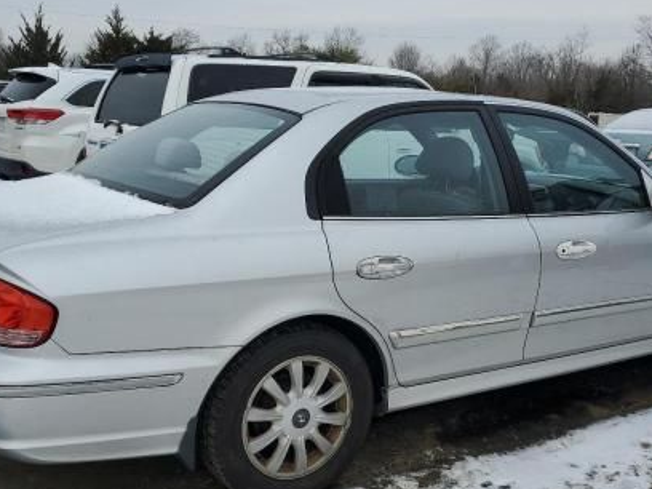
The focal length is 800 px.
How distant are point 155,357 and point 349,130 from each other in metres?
1.20

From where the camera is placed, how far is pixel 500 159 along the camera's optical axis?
3612 mm

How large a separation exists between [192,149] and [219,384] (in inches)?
42.0

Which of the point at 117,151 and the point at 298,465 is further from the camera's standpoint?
the point at 117,151

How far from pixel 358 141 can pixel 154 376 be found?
1255mm

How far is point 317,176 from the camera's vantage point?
3071 millimetres

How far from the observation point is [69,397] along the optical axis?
2.54 metres

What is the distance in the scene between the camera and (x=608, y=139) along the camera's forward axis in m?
4.09

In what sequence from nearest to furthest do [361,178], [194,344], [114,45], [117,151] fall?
[194,344]
[361,178]
[117,151]
[114,45]

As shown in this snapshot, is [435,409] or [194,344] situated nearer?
[194,344]

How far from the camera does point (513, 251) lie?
3.45 m

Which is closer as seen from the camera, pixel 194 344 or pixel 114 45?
pixel 194 344

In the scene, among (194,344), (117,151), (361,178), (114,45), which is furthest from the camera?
(114,45)

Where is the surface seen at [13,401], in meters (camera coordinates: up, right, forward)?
(-0.49, -0.97, 2.49)

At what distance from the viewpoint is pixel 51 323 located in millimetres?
2505

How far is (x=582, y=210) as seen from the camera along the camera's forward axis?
3827mm

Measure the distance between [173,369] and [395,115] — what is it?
1.46 metres

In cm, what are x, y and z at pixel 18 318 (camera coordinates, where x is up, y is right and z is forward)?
(-23, -97, 252)

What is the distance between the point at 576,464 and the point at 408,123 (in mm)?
1659

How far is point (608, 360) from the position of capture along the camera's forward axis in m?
4.02

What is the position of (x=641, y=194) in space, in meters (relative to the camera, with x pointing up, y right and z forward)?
(0.26, 1.61, 4.09)

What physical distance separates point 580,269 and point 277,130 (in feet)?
5.16

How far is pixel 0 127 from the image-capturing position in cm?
1041
